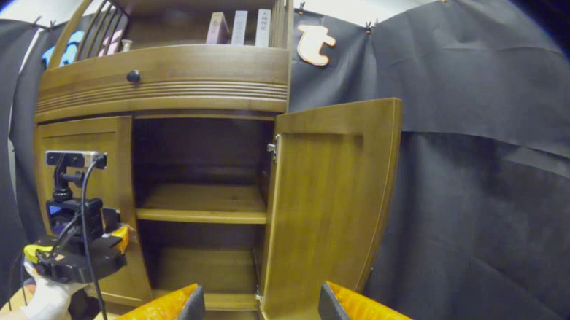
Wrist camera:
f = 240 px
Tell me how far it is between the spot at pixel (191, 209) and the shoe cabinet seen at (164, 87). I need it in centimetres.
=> 30.2 centimeters
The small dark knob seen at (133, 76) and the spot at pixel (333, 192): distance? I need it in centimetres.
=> 41.2 centimeters
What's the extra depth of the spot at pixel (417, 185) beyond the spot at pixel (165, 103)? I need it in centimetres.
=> 48.0 centimeters
